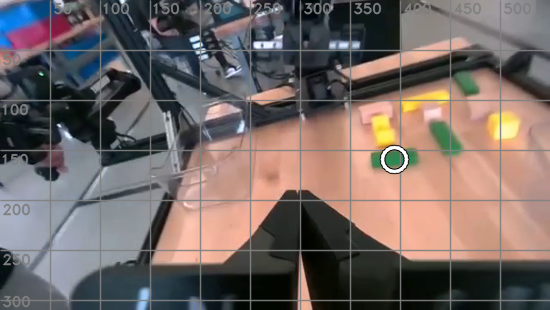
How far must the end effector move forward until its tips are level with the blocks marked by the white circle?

About 33.9 centimetres.

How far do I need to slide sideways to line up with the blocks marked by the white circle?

Right by 19.4 centimetres.

